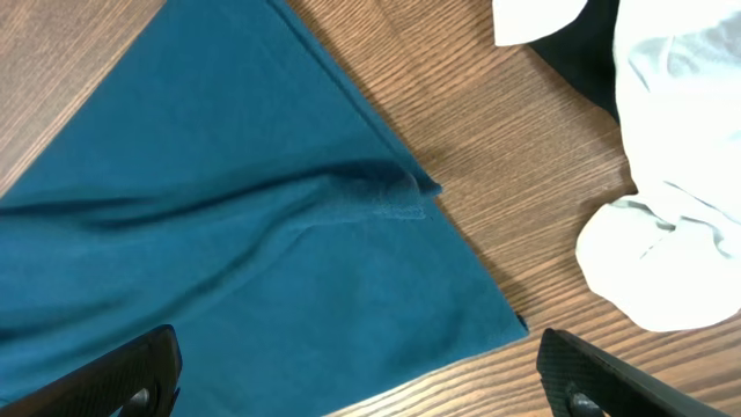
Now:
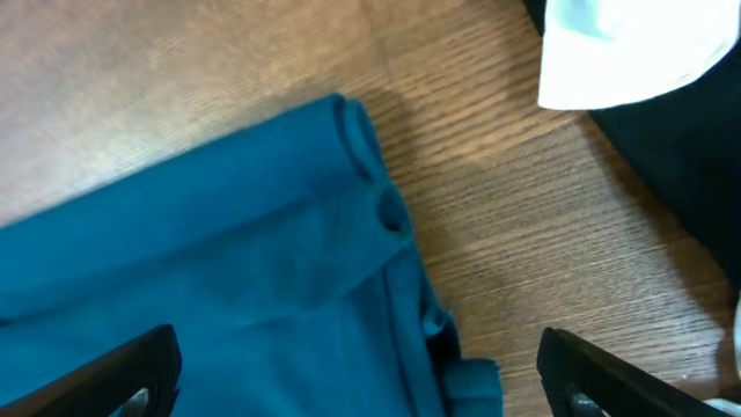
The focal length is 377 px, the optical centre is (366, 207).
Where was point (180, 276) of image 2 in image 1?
[290, 201]
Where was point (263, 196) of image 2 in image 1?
[336, 137]
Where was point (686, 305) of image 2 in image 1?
[601, 146]
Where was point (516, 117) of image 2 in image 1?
[485, 54]
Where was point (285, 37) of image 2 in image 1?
[328, 30]
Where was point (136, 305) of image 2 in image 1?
[263, 227]
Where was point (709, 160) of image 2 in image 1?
[596, 58]
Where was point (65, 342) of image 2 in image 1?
[218, 265]
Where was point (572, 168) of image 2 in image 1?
[523, 79]
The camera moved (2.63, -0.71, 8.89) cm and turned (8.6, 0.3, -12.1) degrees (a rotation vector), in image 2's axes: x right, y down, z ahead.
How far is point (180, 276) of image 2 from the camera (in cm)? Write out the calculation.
Same point in image 1: (290, 201)
Lens distortion: small
With the camera's turn undone = (290, 201) rotated by (-8.6, -0.3, 12.1) degrees = (284, 241)
Shift in x = 284 - 180 = 104 px
Pixels from centre = 284 - 366 = -82 px
Depth = (focal length × move right - pixels from centre × move ahead) / shift = (377 × 2.63 - (-82) × 8.89) / 104 = (991.51 - (-728.98)) / 104 = 1720.49 / 104 = 16.5 cm
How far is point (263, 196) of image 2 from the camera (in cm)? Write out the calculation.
Same point in image 1: (336, 137)
Lens distortion: small
With the camera's turn undone = (336, 137) rotated by (-8.6, -0.3, 12.1) degrees = (344, 189)
Shift in x = 344 - 263 = 81 px
Pixels from centre = 344 - 366 = -22 px
Depth = (focal length × move right - pixels from centre × move ahead) / shift = (377 × 2.63 - (-22) × 8.89) / 81 = (991.51 - (-195.58)) / 81 = 1187.09 / 81 = 14.7 cm
